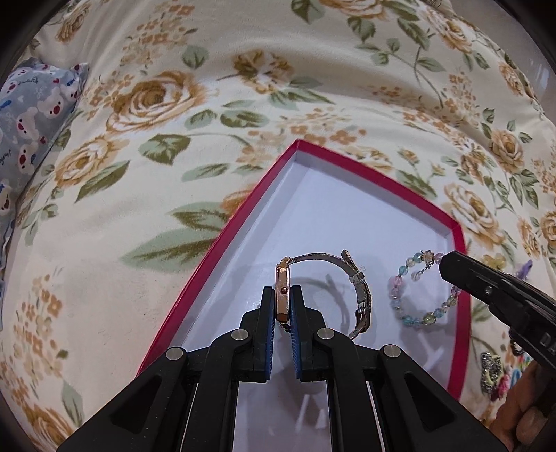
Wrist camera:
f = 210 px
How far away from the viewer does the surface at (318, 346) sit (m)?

0.072

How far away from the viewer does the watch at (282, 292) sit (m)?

0.109

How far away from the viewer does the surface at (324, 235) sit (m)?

0.177

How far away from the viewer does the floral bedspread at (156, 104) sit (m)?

0.256

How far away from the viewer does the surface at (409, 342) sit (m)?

0.135

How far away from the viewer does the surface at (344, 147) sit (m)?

0.252

